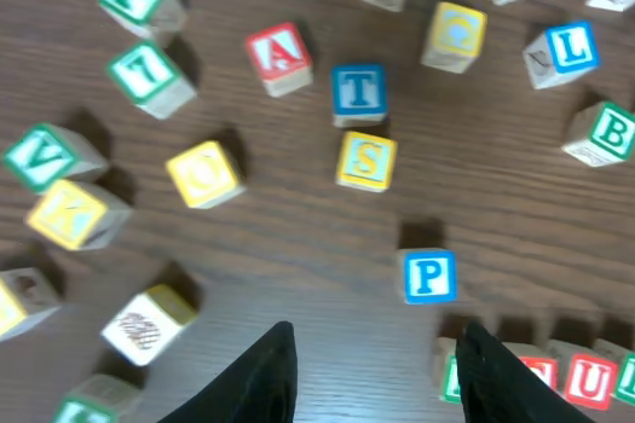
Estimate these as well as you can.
Input: How far is the green cube at pixel (155, 85) laterally from where the fingertips are in centimetres?
Output: In the left-right direction, the green cube at pixel (155, 85) is displaced from the claw by 12.4 cm to the left.
Input: How far is the plain yellowish cube at pixel (79, 215) laterally from where the fingertips are in centimetres?
Output: In the left-right direction, the plain yellowish cube at pixel (79, 215) is displaced from the claw by 16.2 cm to the left.
Input: Depth estimate for the plain yellowish cube at pixel (79, 215), please. Give it in centimetres.
Output: From the lens, the plain yellowish cube at pixel (79, 215) is about 21.5 cm away.
